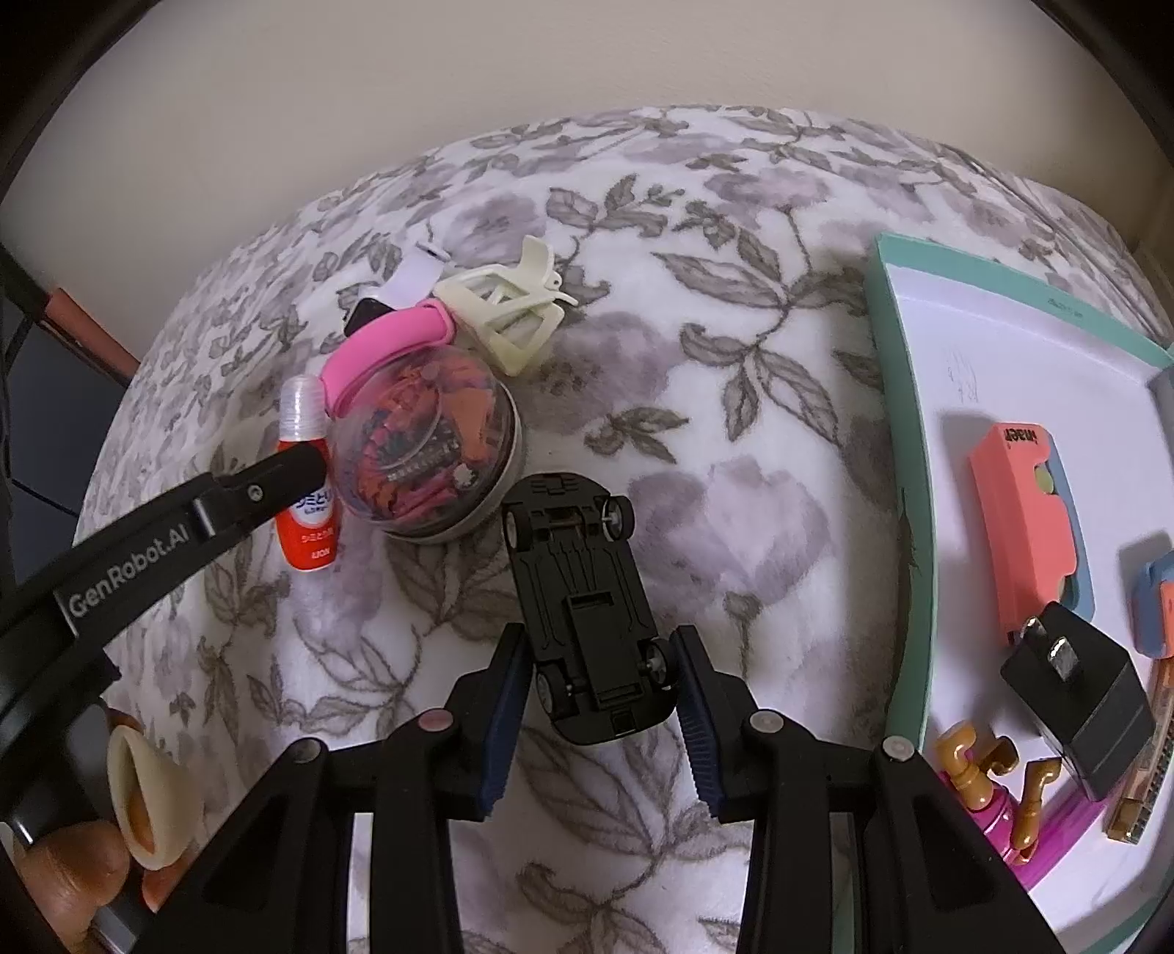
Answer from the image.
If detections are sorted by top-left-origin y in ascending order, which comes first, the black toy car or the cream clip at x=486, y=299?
the cream clip

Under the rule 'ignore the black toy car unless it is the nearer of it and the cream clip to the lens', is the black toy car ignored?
no

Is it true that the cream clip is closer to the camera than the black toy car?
no

